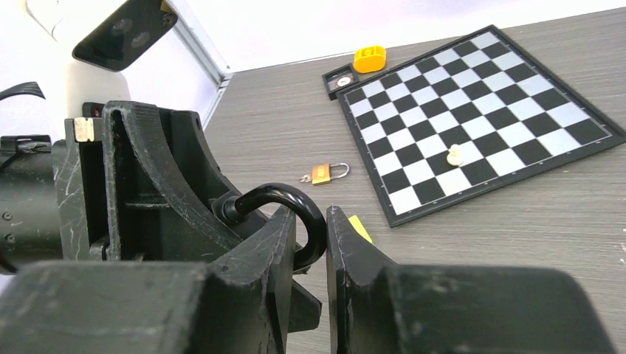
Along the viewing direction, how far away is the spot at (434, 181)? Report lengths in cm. 45.2 centimetres from the camera.
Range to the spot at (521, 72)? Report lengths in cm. Its depth is about 50.3 centimetres.
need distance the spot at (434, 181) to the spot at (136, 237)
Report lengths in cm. Roughly 40.8 centimetres.
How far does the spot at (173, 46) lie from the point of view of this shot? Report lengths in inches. The camera is 30.4 inches from the spot at (173, 46).
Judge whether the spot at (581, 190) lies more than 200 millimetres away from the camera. Yep
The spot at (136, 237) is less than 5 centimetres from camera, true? Nope
